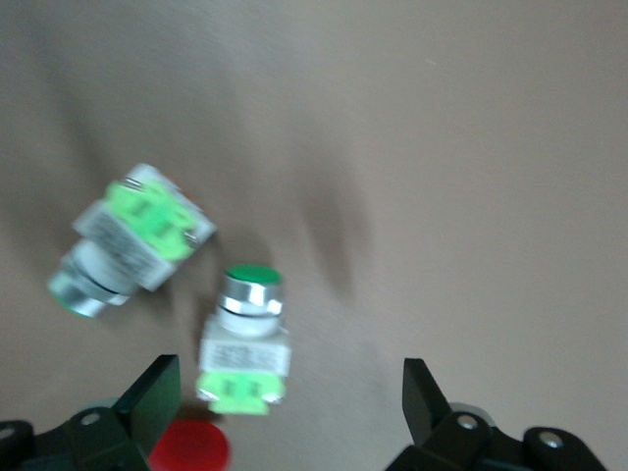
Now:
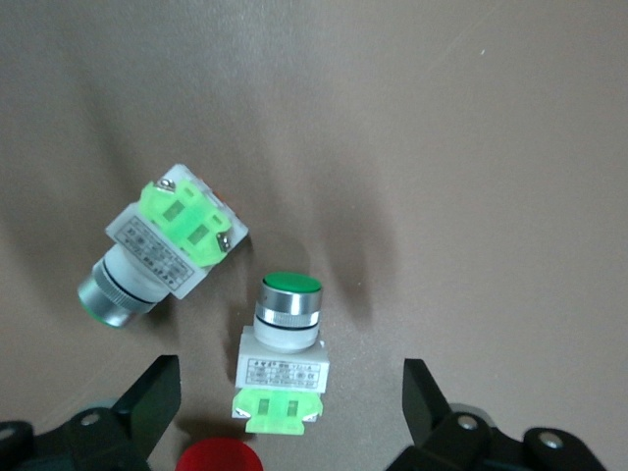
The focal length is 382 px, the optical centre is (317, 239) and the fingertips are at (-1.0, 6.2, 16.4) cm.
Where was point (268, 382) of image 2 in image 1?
[231, 366]
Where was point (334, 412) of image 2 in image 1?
[297, 393]
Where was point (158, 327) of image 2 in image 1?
[127, 316]
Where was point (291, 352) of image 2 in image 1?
[253, 338]
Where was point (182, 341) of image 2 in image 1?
[150, 329]
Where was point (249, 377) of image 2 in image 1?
[213, 361]
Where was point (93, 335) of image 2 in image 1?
[66, 324]
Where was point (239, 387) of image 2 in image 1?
[203, 370]
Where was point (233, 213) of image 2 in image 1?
[200, 211]
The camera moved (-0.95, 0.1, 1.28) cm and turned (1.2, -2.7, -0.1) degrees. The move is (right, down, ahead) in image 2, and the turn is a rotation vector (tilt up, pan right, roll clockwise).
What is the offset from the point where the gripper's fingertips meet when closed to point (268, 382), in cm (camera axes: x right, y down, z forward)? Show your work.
Match in image 1: (231, 366)
Lens distortion: small
Without the rotation = (231, 366) rotated by (-1.2, 2.7, 0.1) degrees = (249, 374)
Parallax in x = 249 - 268 = -19 px
Pixels from centre = 249 - 317 = -68 px
Depth = (focal length × move right - pixels from centre × move ahead) / parallax = (382 × (-0.95) - (-68) × 1.28) / (-19) = (-362.9 - (-87.04)) / (-19) = -275.86 / (-19) = 14.5 cm
Right of the camera = (x - centre x) × depth / focal length = (268 - 317) × 14.5 / 382 = -1.9 cm
Down from the camera = (y - centre y) × depth / focal length = (382 - 239) × 14.5 / 382 = 5.4 cm
Offset = (right, down, depth) - fingertips = (-1.9, 5.4, 14.5) - (-1.0, 6.2, 16.4) = (-0.9, -0.8, -1.9) cm
Between the fingers? yes
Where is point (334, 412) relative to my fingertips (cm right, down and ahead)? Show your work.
Match in image 1: (297, 393)
Lens distortion: small
Without the rotation = (297, 393) rotated by (-1.2, 2.7, 0.1) degrees = (315, 402)
Parallax in x = 315 - 334 = -19 px
Pixels from centre = 315 - 317 = -2 px
Depth = (focal length × move right - pixels from centre × move ahead) / parallax = (382 × (-0.95) - (-2) × 1.28) / (-19) = (-362.9 - (-2.56)) / (-19) = -360.34 / (-19) = 19.0 cm
Right of the camera = (x - centre x) × depth / focal length = (334 - 317) × 19.0 / 382 = 0.8 cm
Down from the camera = (y - centre y) × depth / focal length = (412 - 239) × 19.0 / 382 = 8.6 cm
Offset = (right, down, depth) - fingertips = (0.8, 8.6, 19.0) - (-1.0, 6.2, 16.4) = (1.8, 2.4, 2.6) cm
Between the fingers? no
